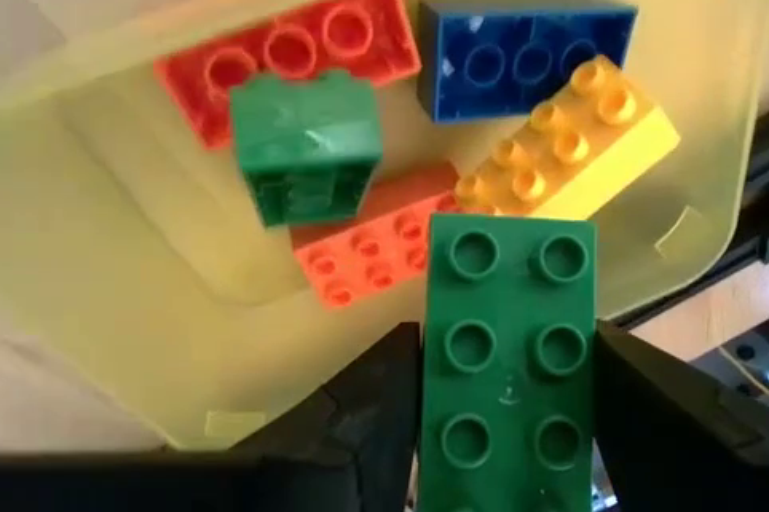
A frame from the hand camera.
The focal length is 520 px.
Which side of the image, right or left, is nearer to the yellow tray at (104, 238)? left
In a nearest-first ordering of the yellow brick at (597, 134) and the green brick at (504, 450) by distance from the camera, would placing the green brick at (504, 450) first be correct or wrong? correct
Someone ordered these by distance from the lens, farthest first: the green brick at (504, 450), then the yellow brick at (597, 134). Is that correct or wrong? wrong
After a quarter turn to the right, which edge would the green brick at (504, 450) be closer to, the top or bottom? bottom
